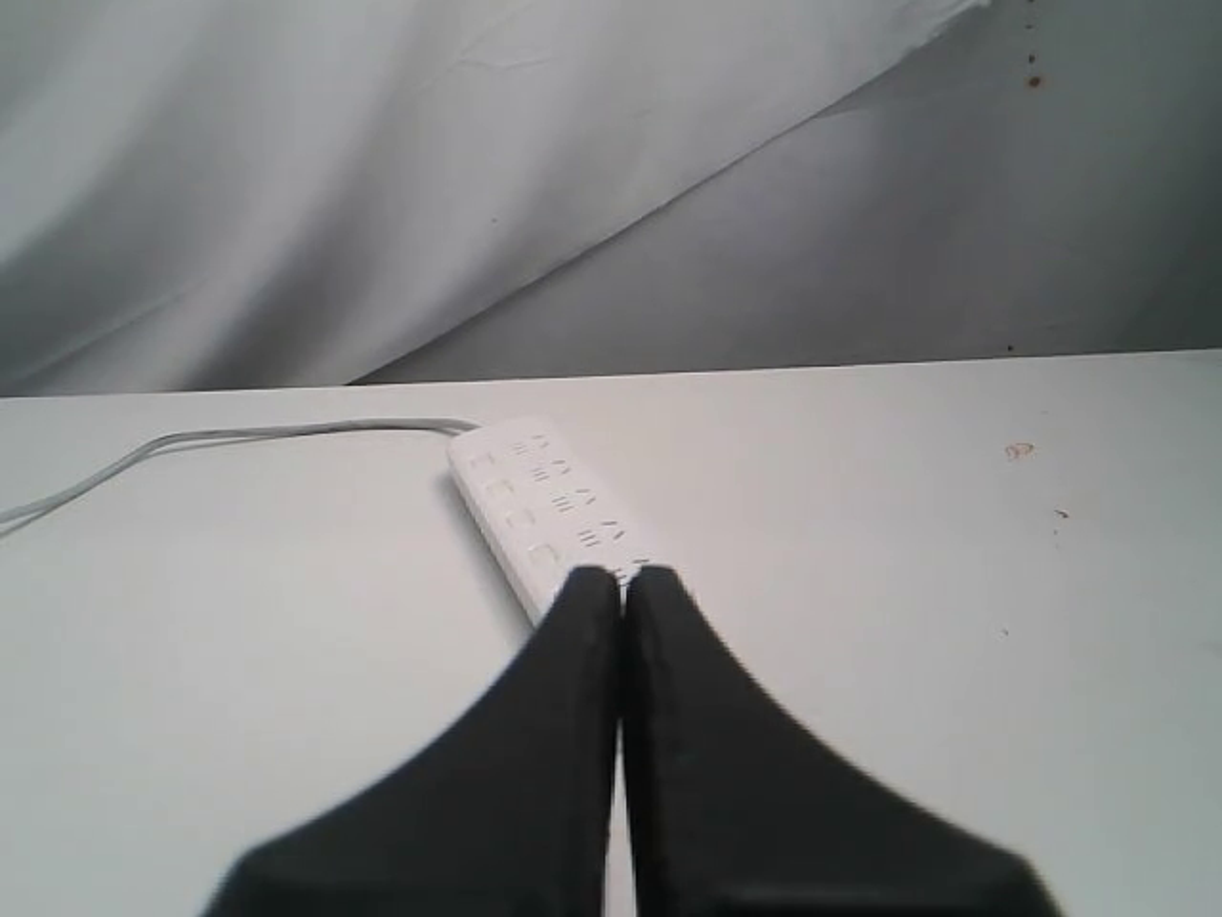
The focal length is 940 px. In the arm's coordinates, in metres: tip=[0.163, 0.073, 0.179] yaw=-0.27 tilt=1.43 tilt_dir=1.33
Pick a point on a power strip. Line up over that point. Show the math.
Power strip: at (548, 516)
Going straight down, the gripper lands: below the image
Gap right in the image ≈ -0.065 m
Gap up in the image ≈ 0.335 m
Image right, in the arm's axes = (cos(yaw), sin(yaw)) = (cos(-0.27), sin(-0.27)) = (0.964, -0.267)
Image up, in the arm's axes = (-sin(yaw), cos(yaw)) = (0.267, 0.964)
Move = gap right · image right + gap up · image up = -0.065 · (0.964, -0.267) + 0.335 · (0.267, 0.964) = (0.027, 0.340) m
New position = tip + move = (0.163, 0.073) + (0.027, 0.340) = (0.190, 0.413) m
Length of the move = √(0.027² + 0.340²) = 0.341 m
Lined up already (within 0.02 m)? 0.341 ≥ 0.02, so no
